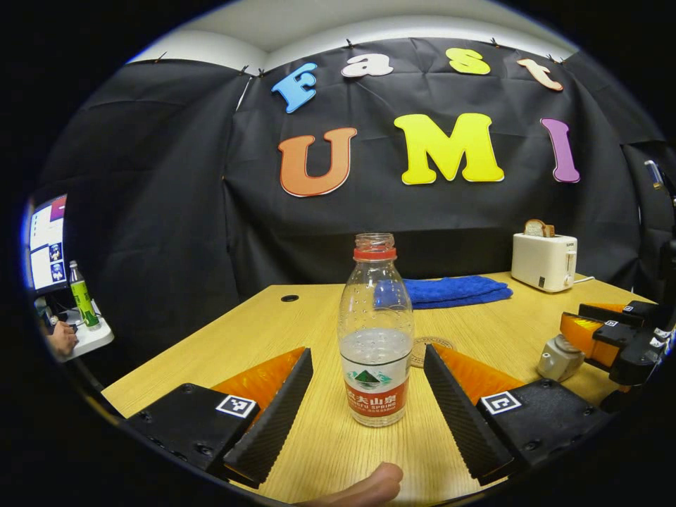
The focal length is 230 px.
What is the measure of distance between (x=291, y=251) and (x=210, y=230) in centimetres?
33.3

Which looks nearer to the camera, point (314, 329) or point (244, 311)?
point (314, 329)

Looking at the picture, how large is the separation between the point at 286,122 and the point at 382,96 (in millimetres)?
391

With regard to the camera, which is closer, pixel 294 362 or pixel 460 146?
pixel 294 362

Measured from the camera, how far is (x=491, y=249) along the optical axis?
598 millimetres

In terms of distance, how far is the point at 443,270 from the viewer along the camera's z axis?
0.658 meters

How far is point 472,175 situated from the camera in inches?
22.39

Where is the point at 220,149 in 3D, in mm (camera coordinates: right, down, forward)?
(-511, -488, 761)

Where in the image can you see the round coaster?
[439,343]

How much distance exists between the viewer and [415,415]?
0.571ft

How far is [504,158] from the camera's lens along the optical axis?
0.522 m

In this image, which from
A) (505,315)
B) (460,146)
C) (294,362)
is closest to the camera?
(294,362)

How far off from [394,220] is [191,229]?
0.695 m

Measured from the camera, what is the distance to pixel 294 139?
739mm

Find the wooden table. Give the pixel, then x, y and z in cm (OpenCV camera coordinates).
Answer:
(259, 338), at (-15.7, 18.2, 38.9)

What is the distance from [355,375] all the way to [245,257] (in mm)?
772

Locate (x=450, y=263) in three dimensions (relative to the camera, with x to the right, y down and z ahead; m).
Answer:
(0.352, 0.036, 0.645)

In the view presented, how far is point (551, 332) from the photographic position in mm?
229

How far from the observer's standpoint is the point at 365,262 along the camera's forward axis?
146 millimetres

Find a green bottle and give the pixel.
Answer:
(82, 303)
